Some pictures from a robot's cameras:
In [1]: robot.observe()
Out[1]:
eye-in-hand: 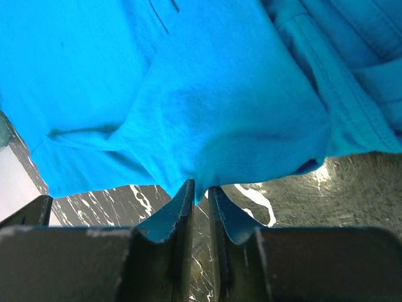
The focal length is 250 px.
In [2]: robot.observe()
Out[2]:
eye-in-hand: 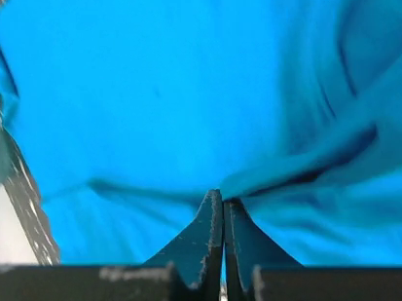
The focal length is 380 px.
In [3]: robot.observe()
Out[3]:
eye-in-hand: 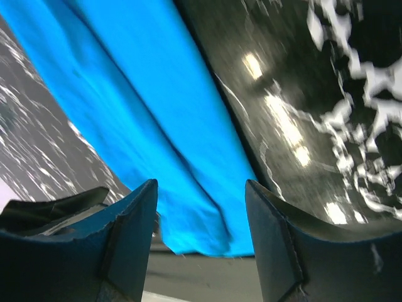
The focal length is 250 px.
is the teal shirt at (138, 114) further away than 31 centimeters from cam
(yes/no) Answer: No.
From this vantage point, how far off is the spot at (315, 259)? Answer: 5.8 centimeters.
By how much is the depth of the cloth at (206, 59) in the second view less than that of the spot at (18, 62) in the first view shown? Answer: 9.1 centimeters.
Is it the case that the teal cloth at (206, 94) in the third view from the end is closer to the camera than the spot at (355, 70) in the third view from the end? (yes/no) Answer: No.
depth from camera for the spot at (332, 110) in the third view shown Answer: 15.4 centimeters.
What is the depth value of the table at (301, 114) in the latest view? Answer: 16.5 centimeters.
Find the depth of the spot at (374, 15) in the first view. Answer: 9.9 centimeters.
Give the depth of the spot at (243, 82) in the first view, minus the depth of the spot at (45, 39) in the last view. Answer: -9.0 centimeters.
